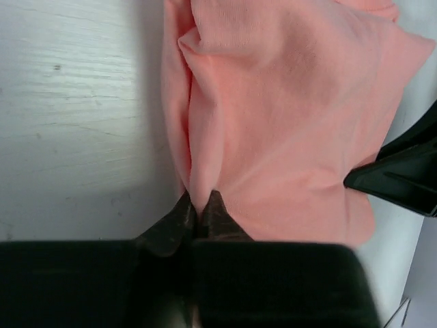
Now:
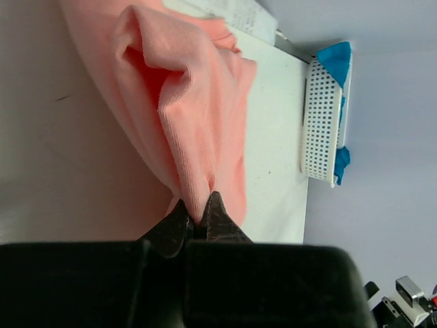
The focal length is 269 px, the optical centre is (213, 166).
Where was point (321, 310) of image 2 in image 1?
on the gripper
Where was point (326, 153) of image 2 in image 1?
out of view
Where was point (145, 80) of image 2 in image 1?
moved
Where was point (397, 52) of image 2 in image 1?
out of view
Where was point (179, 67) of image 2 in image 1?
moved
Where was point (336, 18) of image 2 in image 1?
out of view
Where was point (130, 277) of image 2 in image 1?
on the gripper
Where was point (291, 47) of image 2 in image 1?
out of view
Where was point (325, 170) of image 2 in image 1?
out of view
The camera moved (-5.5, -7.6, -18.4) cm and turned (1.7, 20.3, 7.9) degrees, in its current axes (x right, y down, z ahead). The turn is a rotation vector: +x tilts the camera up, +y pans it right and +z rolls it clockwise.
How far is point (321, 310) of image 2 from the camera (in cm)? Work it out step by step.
In image 1: it moves with the camera, so can't triangulate
Depth ~ 3.0 cm
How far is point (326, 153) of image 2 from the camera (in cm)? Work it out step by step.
In image 1: out of view, so can't triangulate
Depth ~ 65.5 cm
